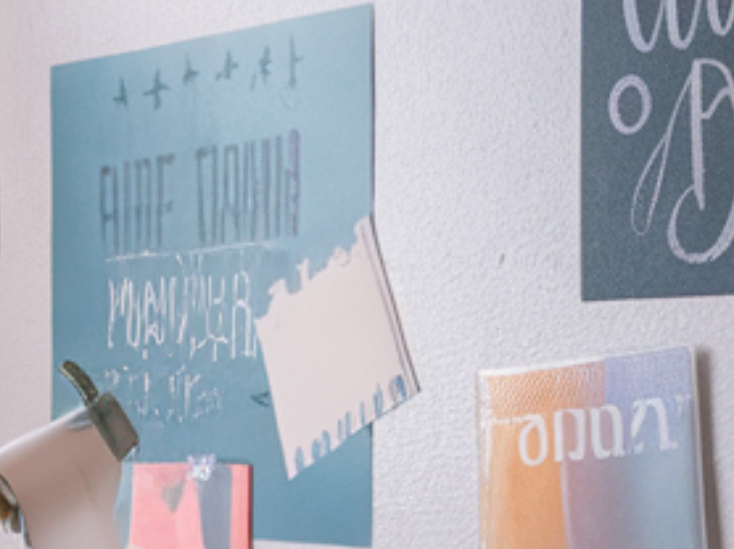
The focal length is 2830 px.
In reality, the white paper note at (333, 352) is 0.1 meters wide.
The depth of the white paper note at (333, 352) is 1.6 meters.
